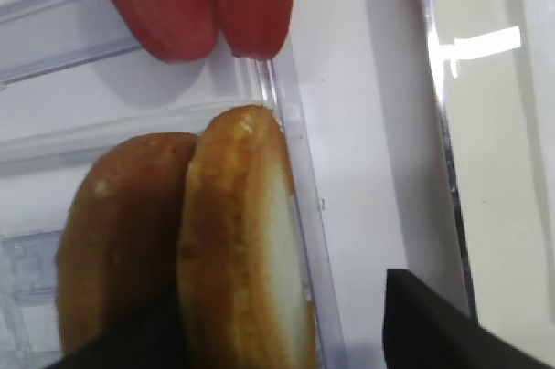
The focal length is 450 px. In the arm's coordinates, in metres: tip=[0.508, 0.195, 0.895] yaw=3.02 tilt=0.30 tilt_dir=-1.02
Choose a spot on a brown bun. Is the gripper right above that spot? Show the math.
Brown bun: at (249, 321)
Where the gripper would land: (297, 301)
Offset right in the image: about -0.007 m
Offset up in the image: about 0.004 m
Image right, in the arm's axes = (cos(yaw), sin(yaw)) = (cos(3.02), sin(3.02)) = (-0.993, 0.121)
Image up, in the arm's axes = (-sin(yaw), cos(yaw)) = (-0.121, -0.993)
Move = offset right * image right + offset up * image up = -0.007 * (-0.993, 0.121) + 0.004 * (-0.121, -0.993) = (0.006, -0.005) m
New position = tip + move = (0.508, 0.195) + (0.006, -0.005) = (0.514, 0.190) m
Distance to move = sqrt(0.006^2 + (-0.005)^2) = 0.008 m
Lined up (within 0.02 m)? 0.008 < 0.02, so yes
